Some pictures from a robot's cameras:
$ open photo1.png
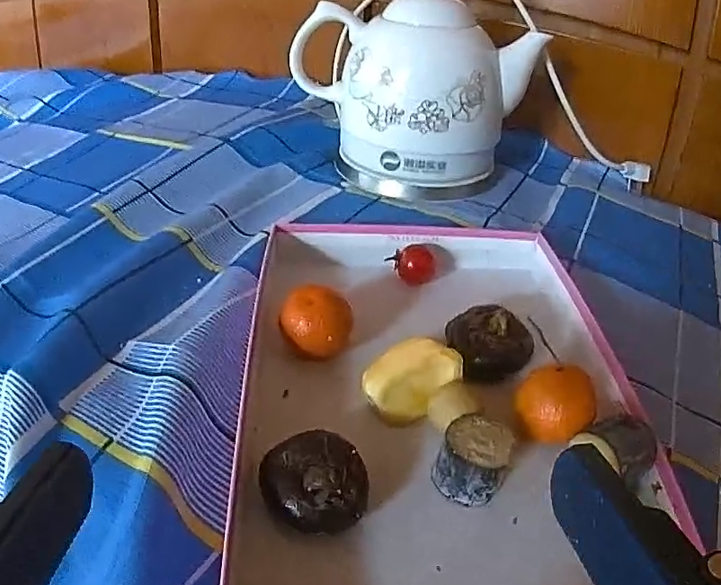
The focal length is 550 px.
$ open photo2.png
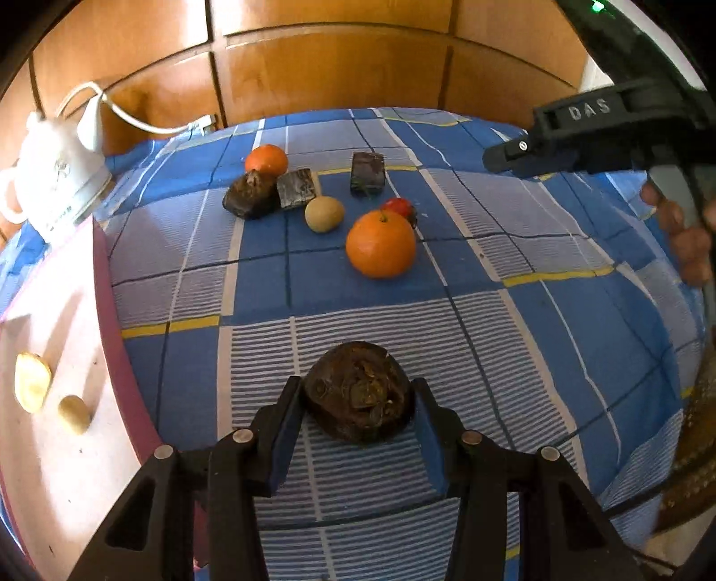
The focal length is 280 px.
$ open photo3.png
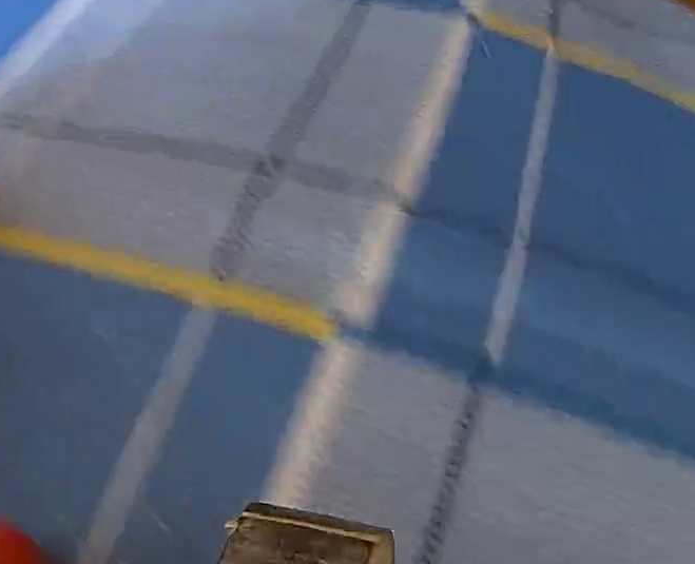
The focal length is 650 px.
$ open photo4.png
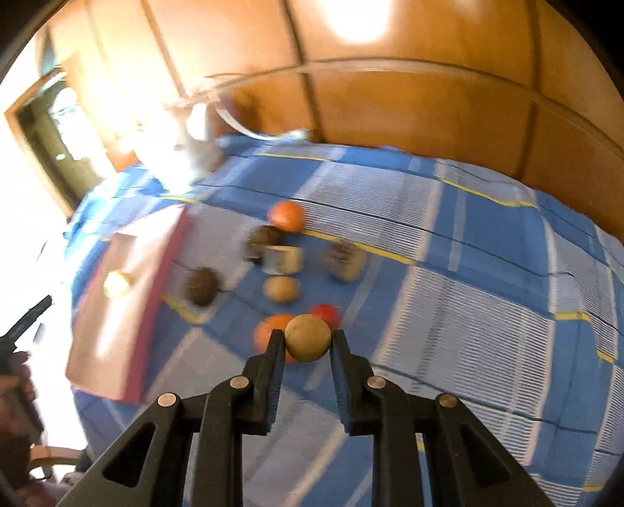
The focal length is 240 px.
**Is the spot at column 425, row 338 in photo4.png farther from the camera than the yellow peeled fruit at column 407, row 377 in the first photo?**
no

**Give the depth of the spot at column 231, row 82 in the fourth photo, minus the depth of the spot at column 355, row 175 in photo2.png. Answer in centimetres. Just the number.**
18.5

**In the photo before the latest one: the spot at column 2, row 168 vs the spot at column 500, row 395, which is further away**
spot at column 2, row 168

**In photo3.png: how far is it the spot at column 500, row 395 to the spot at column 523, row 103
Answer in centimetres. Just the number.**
11.6

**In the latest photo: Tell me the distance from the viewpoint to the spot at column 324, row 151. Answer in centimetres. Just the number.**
38.8

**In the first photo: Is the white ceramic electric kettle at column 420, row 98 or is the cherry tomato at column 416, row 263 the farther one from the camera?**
white ceramic electric kettle

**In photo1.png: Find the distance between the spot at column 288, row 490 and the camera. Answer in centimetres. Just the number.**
20.7

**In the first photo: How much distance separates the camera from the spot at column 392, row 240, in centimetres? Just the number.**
37.1

